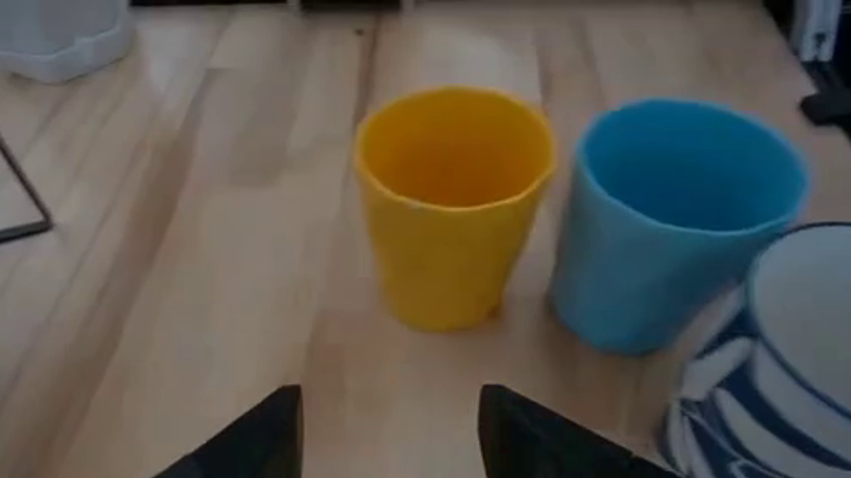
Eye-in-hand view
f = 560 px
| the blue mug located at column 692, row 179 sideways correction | Right 6.1 inches |
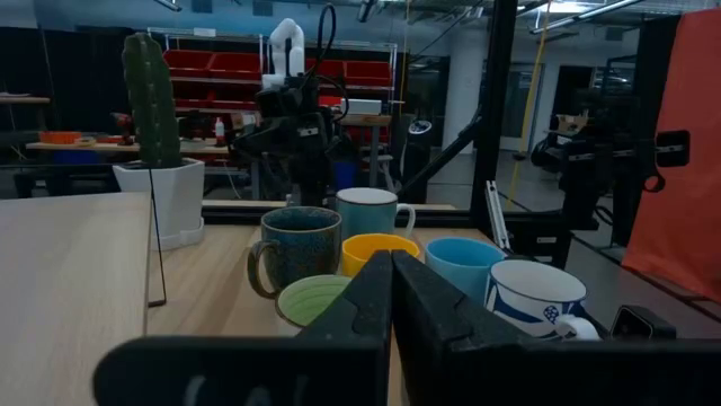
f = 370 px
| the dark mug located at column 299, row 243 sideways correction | Left 3.3 inches |
